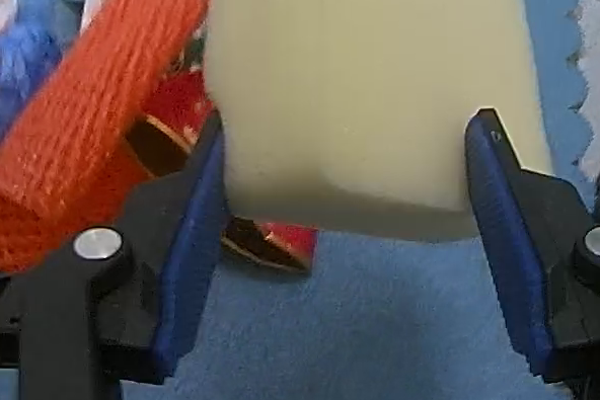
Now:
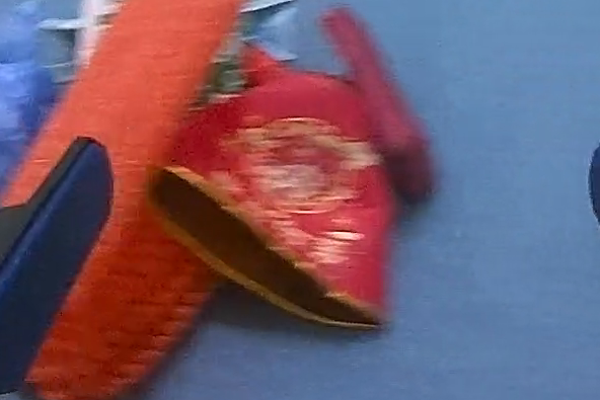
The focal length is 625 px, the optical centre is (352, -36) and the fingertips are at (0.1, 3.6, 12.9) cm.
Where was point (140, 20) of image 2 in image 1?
out of view
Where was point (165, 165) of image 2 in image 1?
[144, 117]
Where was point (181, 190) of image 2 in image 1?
[156, 139]
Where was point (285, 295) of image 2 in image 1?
[231, 236]
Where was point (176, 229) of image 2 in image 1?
[146, 169]
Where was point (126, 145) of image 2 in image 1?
[110, 98]
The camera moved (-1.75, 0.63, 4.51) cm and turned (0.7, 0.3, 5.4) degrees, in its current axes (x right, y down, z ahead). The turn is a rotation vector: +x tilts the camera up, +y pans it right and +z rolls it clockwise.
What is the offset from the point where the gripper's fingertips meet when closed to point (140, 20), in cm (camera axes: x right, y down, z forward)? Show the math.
Same point in image 1: out of view, so can't triangulate
Depth by eye ≈ 21.7 cm
Right of the camera ≈ -7.7 cm
Down from the camera ≈ 2.1 cm
From the fingertips = (right, down, depth) - fingertips = (-7.7, 2.1, 21.7) - (0.1, 3.6, 12.9) = (-7.8, -1.5, 8.8) cm
Is that point where the fingertips would close? no
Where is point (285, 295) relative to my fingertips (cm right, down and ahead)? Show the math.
Same point in image 1: (231, 236)
Lens distortion: too large to triangulate
Depth by eye ≈ 18.5 cm
Right of the camera ≈ -2.2 cm
Down from the camera ≈ 11.0 cm
From the fingertips = (right, down, depth) - fingertips = (-2.2, 11.0, 18.5) - (0.1, 3.6, 12.9) = (-2.3, 7.4, 5.6) cm
Is that point where the fingertips would close? no
